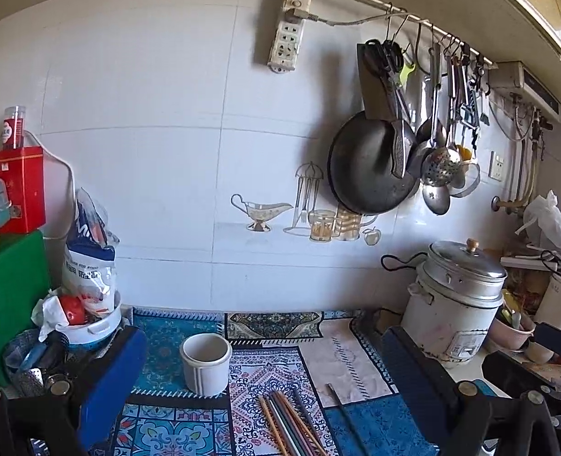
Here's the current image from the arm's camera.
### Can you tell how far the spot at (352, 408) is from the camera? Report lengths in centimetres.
Somewhere near 45.3 cm.

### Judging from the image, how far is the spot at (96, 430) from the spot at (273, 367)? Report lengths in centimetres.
Roughly 54.9 cm.

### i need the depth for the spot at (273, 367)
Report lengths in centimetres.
Maybe 55.1 cm.

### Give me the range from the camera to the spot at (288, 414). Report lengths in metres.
The spot at (288, 414) sits about 0.427 m away.

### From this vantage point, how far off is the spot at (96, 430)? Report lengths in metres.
Approximately 0.057 m.

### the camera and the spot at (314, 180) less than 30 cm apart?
No

